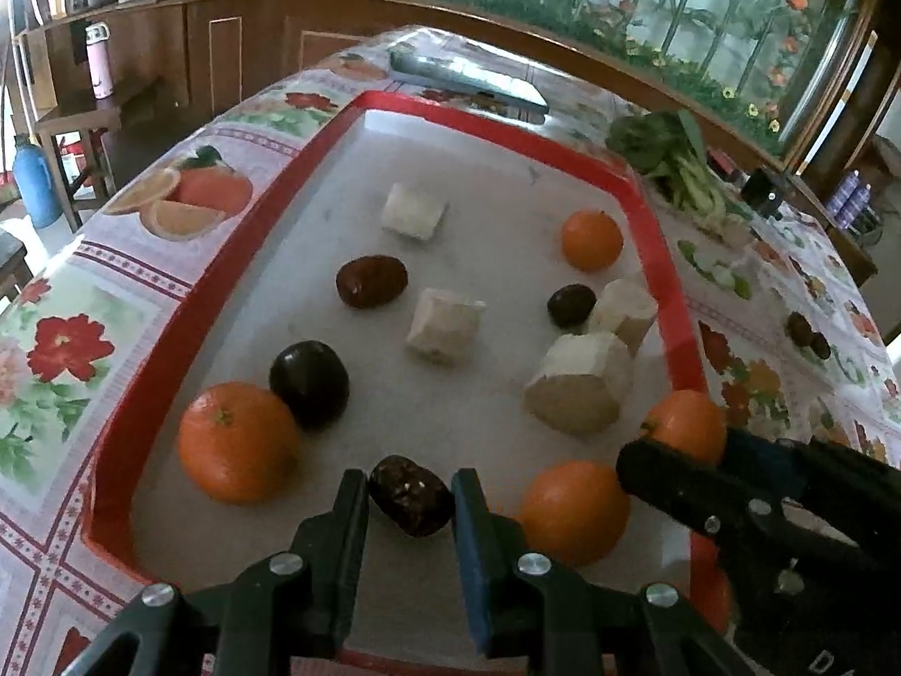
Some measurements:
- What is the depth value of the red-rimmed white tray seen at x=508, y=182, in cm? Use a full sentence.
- The red-rimmed white tray seen at x=508, y=182 is at a depth of 25.4 centimeters.
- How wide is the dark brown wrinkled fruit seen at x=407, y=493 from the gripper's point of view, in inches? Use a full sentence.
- In reality, the dark brown wrinkled fruit seen at x=407, y=493 is 0.7 inches wide.
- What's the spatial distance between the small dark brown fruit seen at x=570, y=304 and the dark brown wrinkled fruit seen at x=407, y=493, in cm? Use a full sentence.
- Taking depth into account, the small dark brown fruit seen at x=570, y=304 and the dark brown wrinkled fruit seen at x=407, y=493 are 11.8 centimeters apart.
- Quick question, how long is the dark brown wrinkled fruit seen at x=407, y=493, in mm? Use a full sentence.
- Tip to tip, the dark brown wrinkled fruit seen at x=407, y=493 measures about 26 millimeters.
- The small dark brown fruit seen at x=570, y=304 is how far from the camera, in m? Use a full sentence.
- Seen from the camera, the small dark brown fruit seen at x=570, y=304 lies at a depth of 0.181 meters.
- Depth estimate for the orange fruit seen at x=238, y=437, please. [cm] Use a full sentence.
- The z-distance from the camera to the orange fruit seen at x=238, y=437 is 10.5 centimeters.
